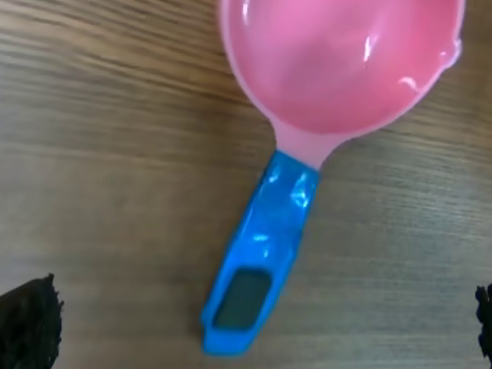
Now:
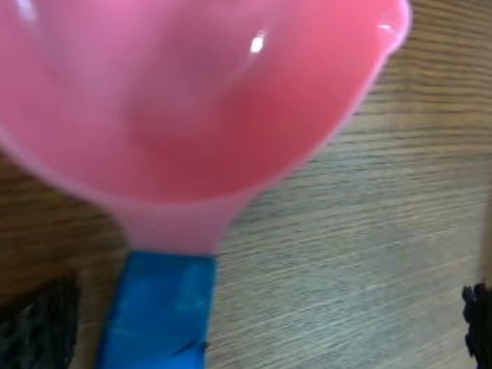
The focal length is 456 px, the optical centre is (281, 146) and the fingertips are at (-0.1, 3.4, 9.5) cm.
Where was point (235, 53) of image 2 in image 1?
[349, 61]
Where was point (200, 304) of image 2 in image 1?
[304, 198]
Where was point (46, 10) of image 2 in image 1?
[254, 22]
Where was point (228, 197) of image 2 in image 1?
[332, 135]
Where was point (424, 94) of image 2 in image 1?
[488, 122]
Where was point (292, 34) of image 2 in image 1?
[385, 53]
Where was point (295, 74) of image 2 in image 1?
[382, 76]
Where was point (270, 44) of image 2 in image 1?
[371, 57]
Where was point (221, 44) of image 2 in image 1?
[342, 54]
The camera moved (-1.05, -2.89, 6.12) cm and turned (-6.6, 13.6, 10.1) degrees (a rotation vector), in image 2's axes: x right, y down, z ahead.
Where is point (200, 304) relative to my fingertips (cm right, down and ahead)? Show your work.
Same point in image 1: (304, 198)
Lens distortion: small
With the camera's turn undone = (304, 198) rotated by (6.6, -13.6, -10.1) degrees = (200, 150)
Parallax in y = 150 - 304 = -154 px
Pixels from centre = 150 - 146 = 4 px
Depth = (focal length * move down - pixels from centre * move ahead) / parallax = (456 * (-2.89) - 4 * 6.12) / (-154) = (-1317.84 - 24.48) / (-154) = -1342.32 / (-154) = 8.7 cm
Right of the camera = (x - centre x) * depth / focal length = (200 - 281) * 8.7 / 456 = -1.5 cm
Down from the camera = (y - centre y) * depth / focal length = (304 - 146) * 8.7 / 456 = 3.0 cm
Offset = (right, down, depth) - fingertips = (-1.5, 3.0, 8.7) - (-0.1, 3.4, 9.5) = (-1.4, -0.4, -0.8) cm
Between the fingers? yes
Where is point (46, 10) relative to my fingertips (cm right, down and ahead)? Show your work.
Same point in image 1: (254, 22)
Lens distortion: small
With the camera's turn undone = (254, 22) rotated by (6.6, -13.6, -10.1) degrees = (110, -27)
Parallax in x = 110 - 46 = 64 px
Pixels from centre = 110 - 281 = -171 px
Depth = (focal length * move right - pixels from centre * move ahead) / parallax = (456 * (-1.05) - (-171) * 6.12) / 64 = (-478.8 - (-1046.52)) / 64 = 567.72 / 64 = 8.9 cm
Right of the camera = (x - centre x) * depth / focal length = (46 - 281) * 8.9 / 456 = -4.6 cm
Down from the camera = (y - centre y) * depth / focal length = (10 - 146) * 8.9 / 456 = -2.7 cm
Offset = (right, down, depth) - fingertips = (-4.6, -2.7, 8.9) - (-0.1, 3.4, 9.5) = (-4.5, -6.1, -0.6) cm
Between the fingers? no
